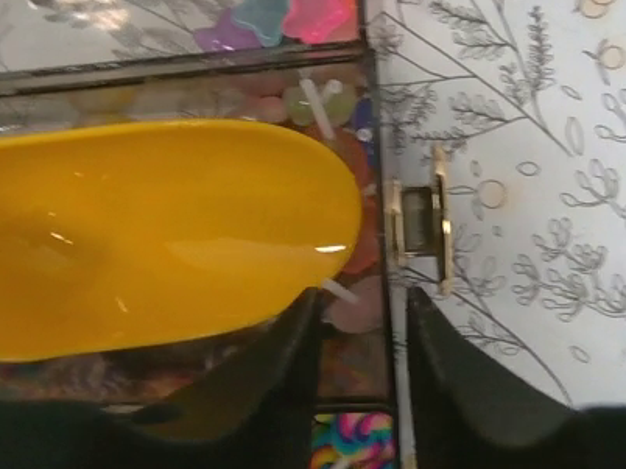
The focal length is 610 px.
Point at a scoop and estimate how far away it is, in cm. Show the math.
Pixel: (30, 246)
Endpoints: (100, 126), (124, 348)
Size in the image = √((124 - 100)² + (348 - 126)²) = 223 px
Actual size ≈ 6.1 cm
Depth = focal length × actual size / size in the image = 610 × 6.1 / 223 = 16.7 cm
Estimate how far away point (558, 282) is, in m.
0.19
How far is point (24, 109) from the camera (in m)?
0.20
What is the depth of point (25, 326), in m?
0.17
